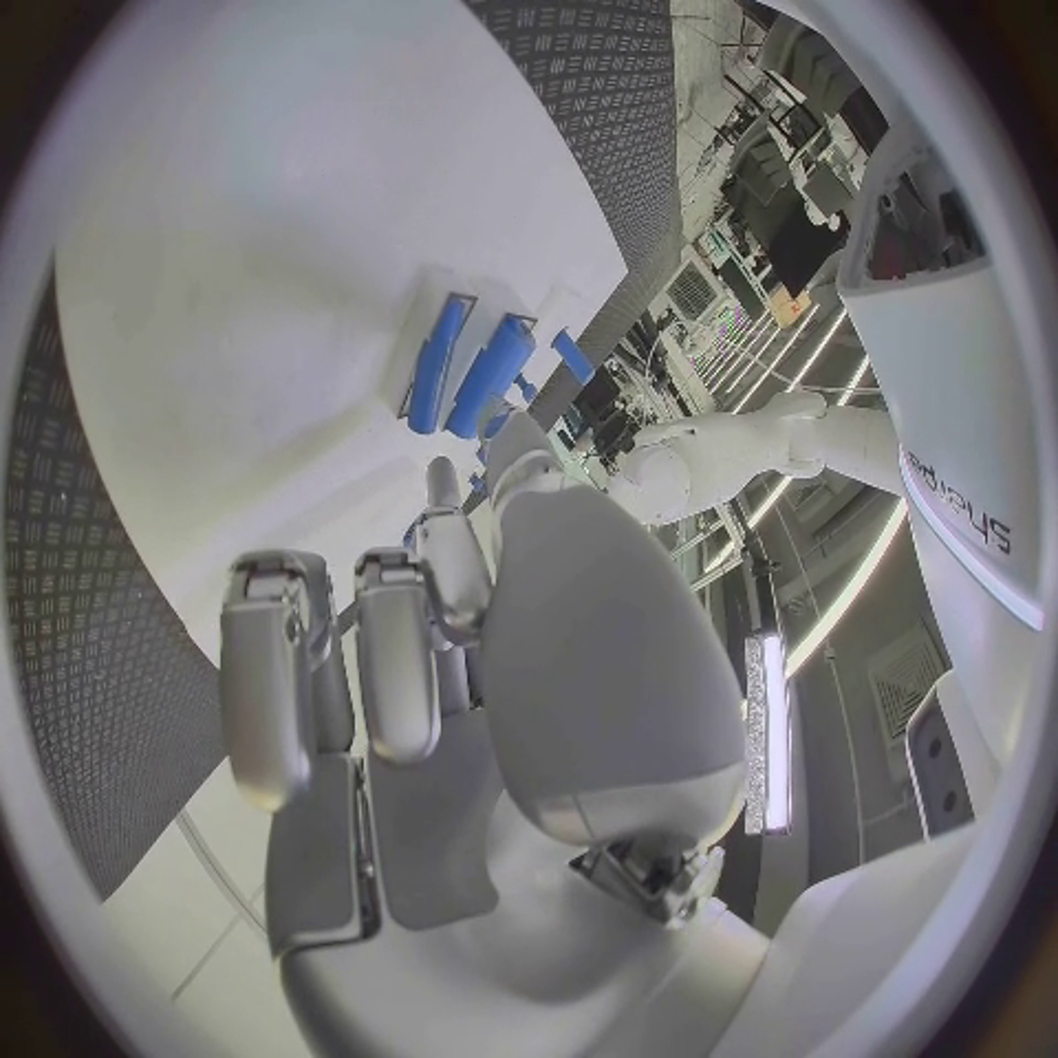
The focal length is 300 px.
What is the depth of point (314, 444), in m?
0.110
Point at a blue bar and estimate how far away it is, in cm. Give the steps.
Pixel: (435, 358)
Edges: (416, 430), (455, 297)
Apparent size = sqrt((455 - 416)^2 + (430 - 297)^2) = 139 px
Real size: about 5.3 cm
Depth = focal length * real size / apparent size = 300 * 5.3 / 139 = 11.4 cm
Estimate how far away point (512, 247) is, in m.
0.121
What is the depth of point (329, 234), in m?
0.057
